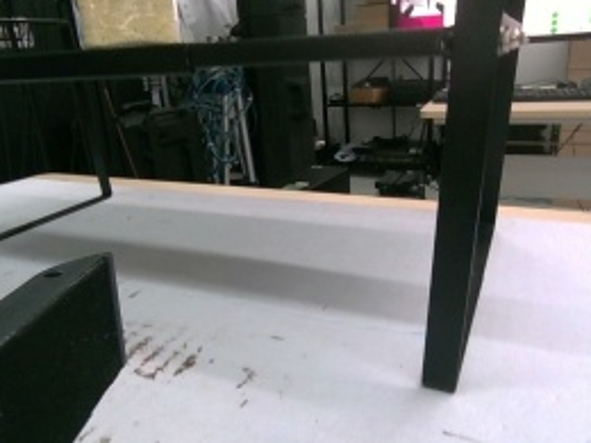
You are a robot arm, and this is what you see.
Q1. How distant is the point at (567,360) from the point at (255,14), in m?
A1. around 2.45 m

Q2. Along the camera's optical axis, how much farther is the point at (342,69) than the point at (567,360), in m?
A2. around 3.15 m

Q3. Depth comparison between the point at (255,14) and the point at (226,396): which is farther?
A3. the point at (255,14)

Q4. The point at (210,101) — depth, in m?
A4. around 2.36 m

Q5. the depth at the point at (308,246), in m?
A5. around 0.38 m

